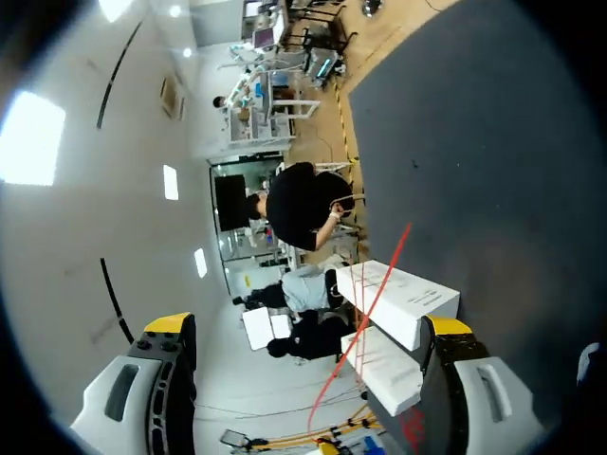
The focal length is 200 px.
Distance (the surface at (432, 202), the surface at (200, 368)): 413 cm.
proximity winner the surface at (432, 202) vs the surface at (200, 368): The surface at (432, 202).
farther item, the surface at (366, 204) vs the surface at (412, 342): The surface at (366, 204).
